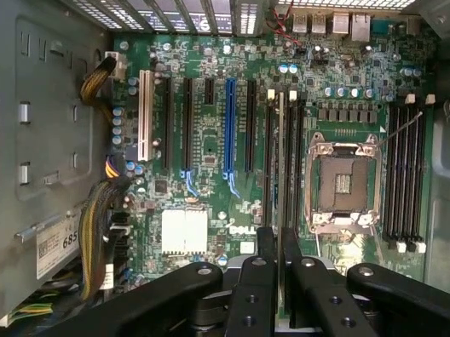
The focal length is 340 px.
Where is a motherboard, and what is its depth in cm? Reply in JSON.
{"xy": [242, 134], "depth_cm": 33.3}
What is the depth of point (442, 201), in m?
0.322
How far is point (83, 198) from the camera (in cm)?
28.8
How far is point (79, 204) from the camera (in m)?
0.284
